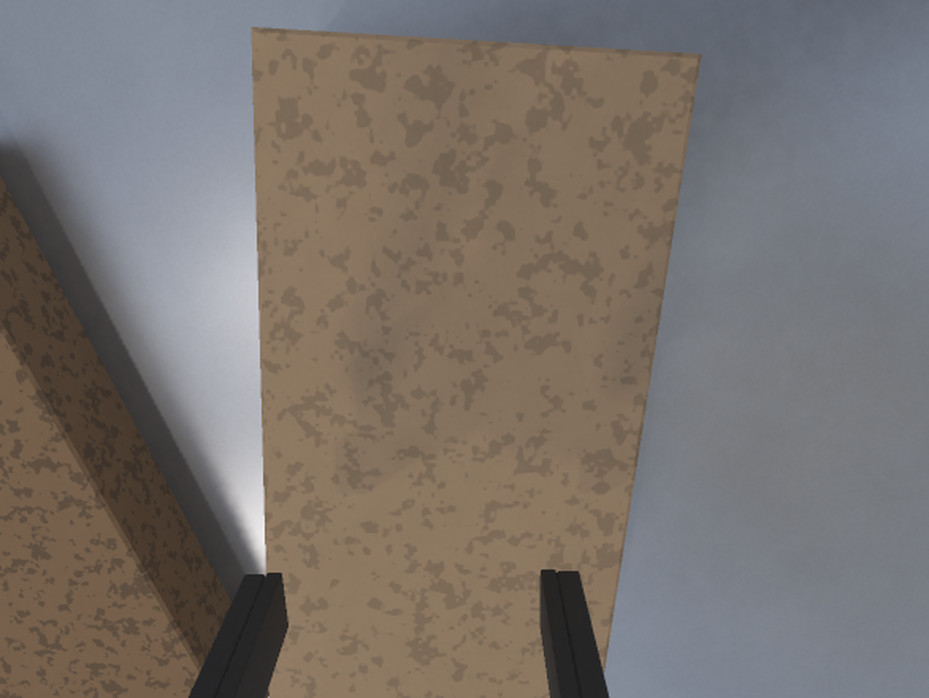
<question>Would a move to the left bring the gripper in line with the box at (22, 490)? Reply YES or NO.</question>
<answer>YES.</answer>
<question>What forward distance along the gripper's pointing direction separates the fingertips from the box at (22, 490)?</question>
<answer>About 5.1 centimetres.</answer>
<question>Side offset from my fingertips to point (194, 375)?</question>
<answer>Left: 6.2 centimetres.</answer>
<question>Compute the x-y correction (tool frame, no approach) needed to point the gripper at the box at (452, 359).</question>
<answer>Right: 0.6 centimetres / up: 3.0 centimetres.</answer>
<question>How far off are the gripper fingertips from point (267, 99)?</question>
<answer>About 8.6 centimetres.</answer>
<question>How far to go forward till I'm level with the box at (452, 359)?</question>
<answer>About 3.0 centimetres.</answer>
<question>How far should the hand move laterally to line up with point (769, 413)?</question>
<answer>Right: 8.8 centimetres.</answer>
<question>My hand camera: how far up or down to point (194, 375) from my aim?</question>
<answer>Up: 0.7 centimetres.</answer>
